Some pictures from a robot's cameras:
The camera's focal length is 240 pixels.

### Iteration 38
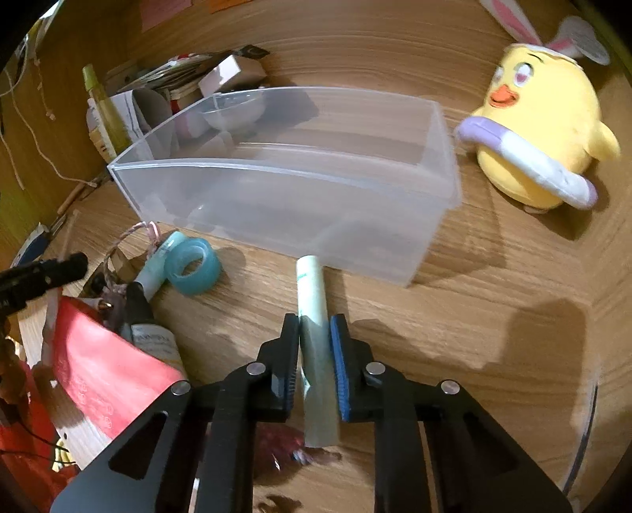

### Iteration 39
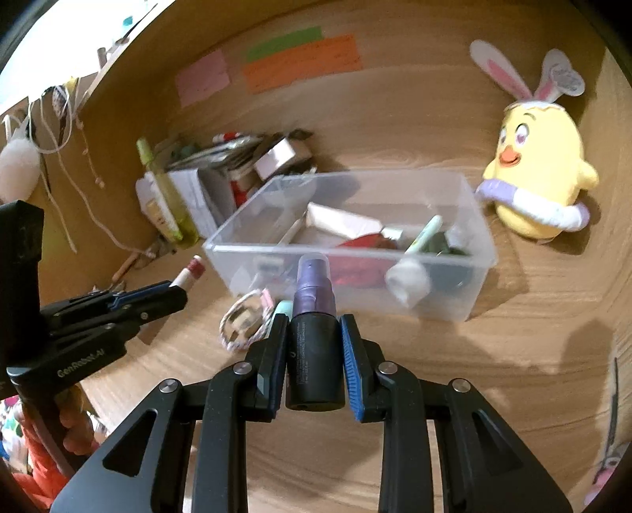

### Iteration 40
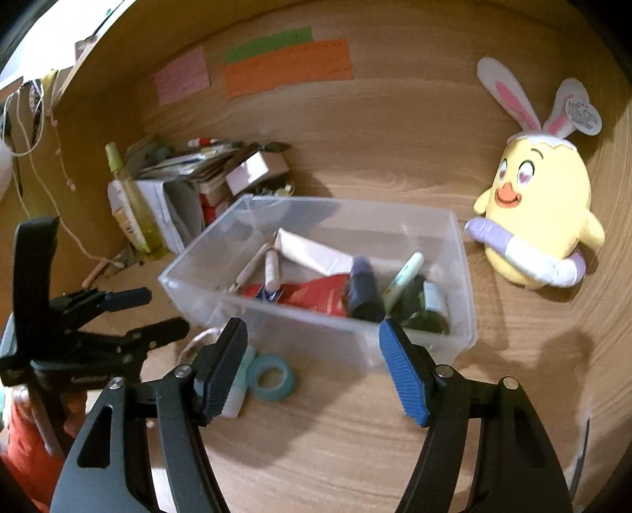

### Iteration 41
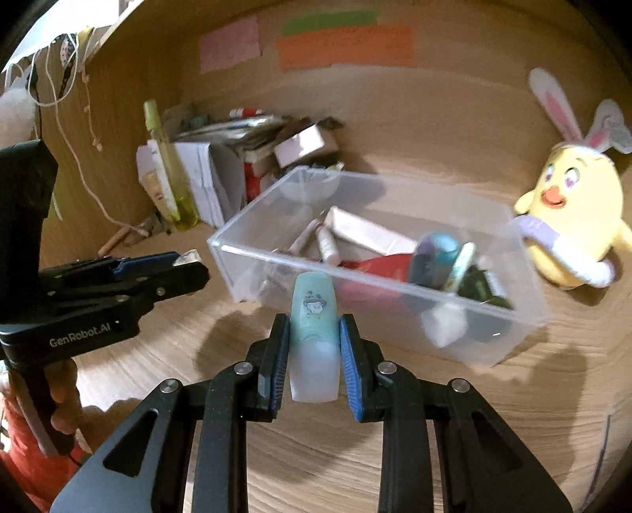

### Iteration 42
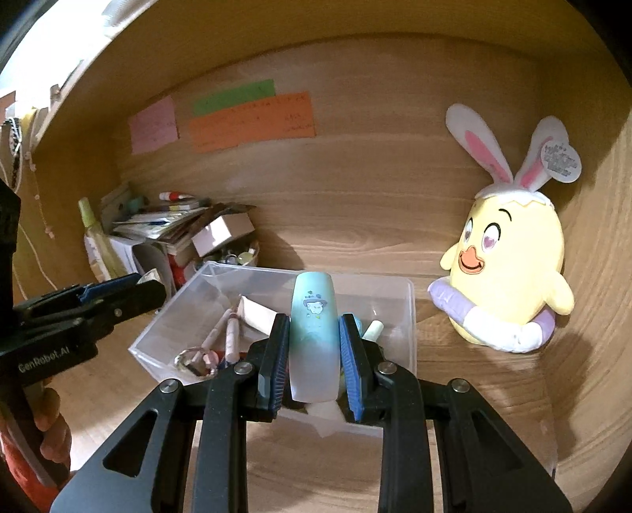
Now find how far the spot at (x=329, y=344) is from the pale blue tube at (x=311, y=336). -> 9 millimetres
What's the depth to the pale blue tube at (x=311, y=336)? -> 111 millimetres
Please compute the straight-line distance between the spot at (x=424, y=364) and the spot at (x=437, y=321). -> 69 millimetres
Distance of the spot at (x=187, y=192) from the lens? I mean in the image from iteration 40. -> 315 millimetres
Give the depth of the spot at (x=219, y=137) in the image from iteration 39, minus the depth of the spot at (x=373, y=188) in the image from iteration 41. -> 163 millimetres
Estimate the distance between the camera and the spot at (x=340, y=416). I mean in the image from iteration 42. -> 166 millimetres
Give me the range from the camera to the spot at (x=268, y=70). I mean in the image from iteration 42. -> 249 millimetres
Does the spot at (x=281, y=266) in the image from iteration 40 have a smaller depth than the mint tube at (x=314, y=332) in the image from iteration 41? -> no
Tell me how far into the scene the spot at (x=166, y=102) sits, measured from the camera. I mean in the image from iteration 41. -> 365 millimetres
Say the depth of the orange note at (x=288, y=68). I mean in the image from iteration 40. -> 267 millimetres
